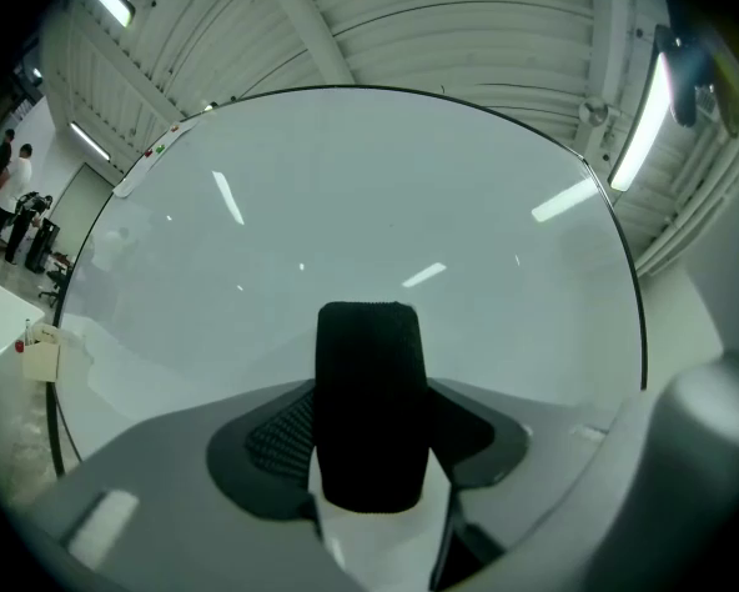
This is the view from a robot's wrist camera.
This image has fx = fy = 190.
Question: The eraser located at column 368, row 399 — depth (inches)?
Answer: About 3.2 inches.

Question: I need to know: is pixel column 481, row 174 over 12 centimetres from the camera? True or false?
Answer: True.

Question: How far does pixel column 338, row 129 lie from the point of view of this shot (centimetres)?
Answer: About 17.4 centimetres.

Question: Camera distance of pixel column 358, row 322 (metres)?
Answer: About 0.093 metres.

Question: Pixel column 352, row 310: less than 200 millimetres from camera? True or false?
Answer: True.

